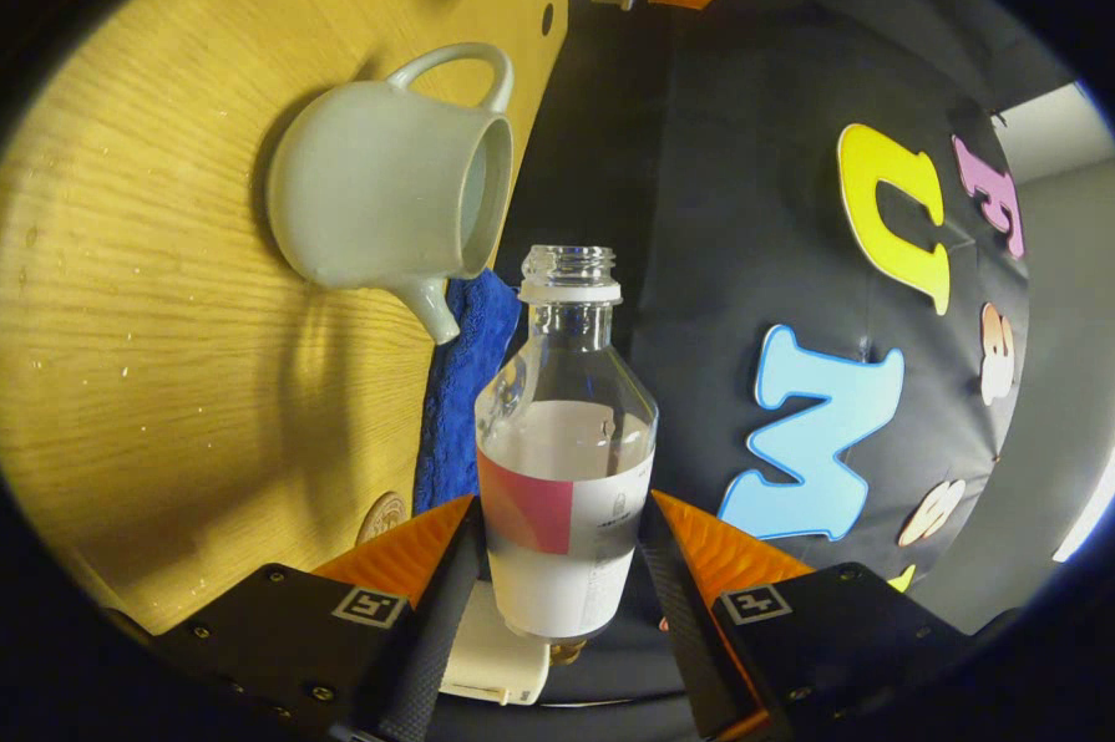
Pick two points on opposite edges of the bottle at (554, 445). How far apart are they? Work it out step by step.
True span ≈ 5.1 cm
Edges: (477, 445), (653, 445)
Span in the image = 653 - 477 = 176 px
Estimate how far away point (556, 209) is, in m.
0.451
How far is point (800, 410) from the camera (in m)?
0.448
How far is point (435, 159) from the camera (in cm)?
8.5
